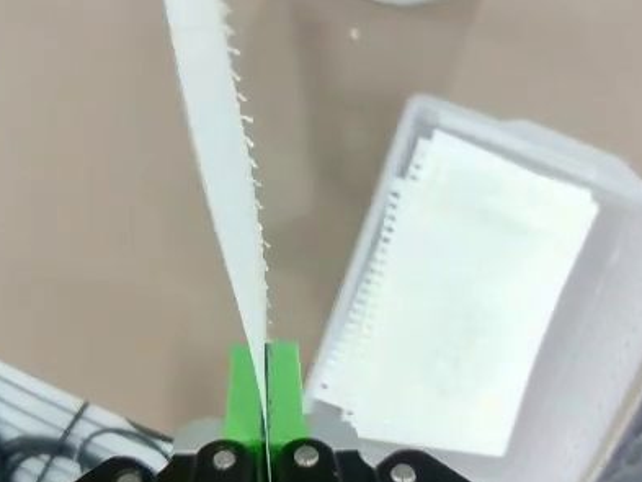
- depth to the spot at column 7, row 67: 425mm
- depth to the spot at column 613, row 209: 417mm
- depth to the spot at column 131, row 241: 445mm
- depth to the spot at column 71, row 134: 432mm
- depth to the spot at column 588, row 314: 433mm
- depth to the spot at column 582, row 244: 425mm
